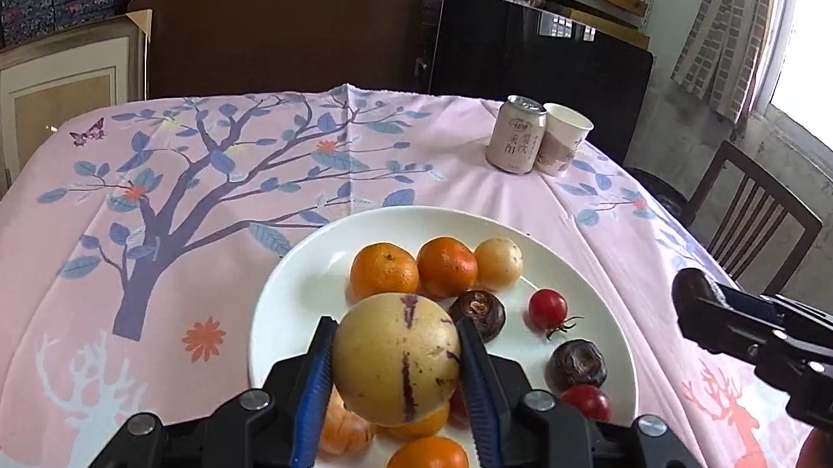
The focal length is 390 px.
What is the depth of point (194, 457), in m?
0.06
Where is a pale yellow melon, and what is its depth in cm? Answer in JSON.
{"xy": [397, 359], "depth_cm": 9.6}
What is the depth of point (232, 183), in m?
0.36
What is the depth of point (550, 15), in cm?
104.6
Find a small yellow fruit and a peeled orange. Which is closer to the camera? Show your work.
Small yellow fruit: at (499, 263), depth ~ 28.2 cm
Peeled orange: at (345, 428), depth ~ 16.9 cm
Depths: 16.9 < 28.2
Closer: peeled orange
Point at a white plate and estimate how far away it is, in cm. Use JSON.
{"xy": [301, 284], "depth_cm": 25.0}
